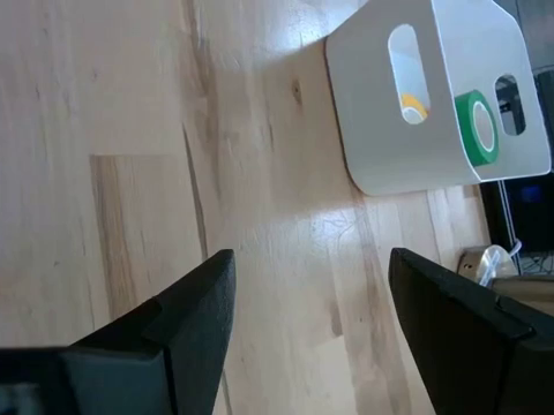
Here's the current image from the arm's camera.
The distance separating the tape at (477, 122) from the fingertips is 26.0cm.
